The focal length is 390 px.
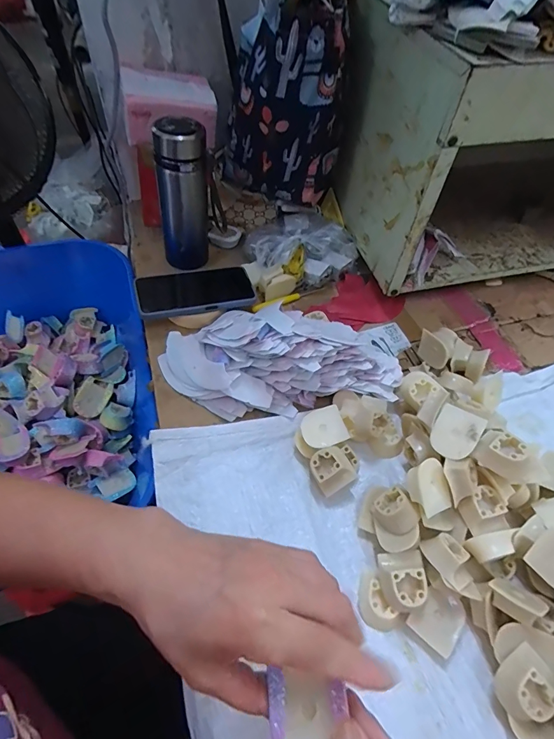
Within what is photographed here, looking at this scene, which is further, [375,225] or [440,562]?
[375,225]

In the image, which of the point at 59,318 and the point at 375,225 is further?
the point at 59,318

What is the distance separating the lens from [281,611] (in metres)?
0.200

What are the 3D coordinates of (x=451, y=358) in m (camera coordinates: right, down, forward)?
(0.226, -0.014, 0.498)

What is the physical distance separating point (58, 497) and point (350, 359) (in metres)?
0.322

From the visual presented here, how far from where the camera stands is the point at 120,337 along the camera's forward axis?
77.7cm

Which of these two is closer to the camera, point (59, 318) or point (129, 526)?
point (129, 526)

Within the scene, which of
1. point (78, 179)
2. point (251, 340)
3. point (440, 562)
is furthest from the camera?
point (78, 179)

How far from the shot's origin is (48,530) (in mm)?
244

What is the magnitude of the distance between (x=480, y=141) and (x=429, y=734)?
21.71 inches

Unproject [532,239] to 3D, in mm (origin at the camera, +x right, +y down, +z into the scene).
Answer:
(426, -218, 644)

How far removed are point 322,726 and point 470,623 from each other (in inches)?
8.81

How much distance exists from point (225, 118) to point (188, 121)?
0.372 ft

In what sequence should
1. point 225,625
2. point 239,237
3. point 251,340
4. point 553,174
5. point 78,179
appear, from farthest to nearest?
point 78,179 > point 553,174 > point 239,237 > point 251,340 > point 225,625

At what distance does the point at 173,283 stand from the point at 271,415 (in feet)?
0.898

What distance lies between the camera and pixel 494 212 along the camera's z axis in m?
0.807

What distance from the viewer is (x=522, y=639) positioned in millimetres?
331

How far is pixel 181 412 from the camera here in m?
0.478

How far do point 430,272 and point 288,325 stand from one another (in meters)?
0.276

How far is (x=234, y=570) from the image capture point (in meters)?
0.215

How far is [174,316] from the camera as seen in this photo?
0.525 meters

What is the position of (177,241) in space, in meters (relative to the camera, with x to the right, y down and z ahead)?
(-0.157, -0.203, 0.611)

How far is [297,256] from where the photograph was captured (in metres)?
0.597
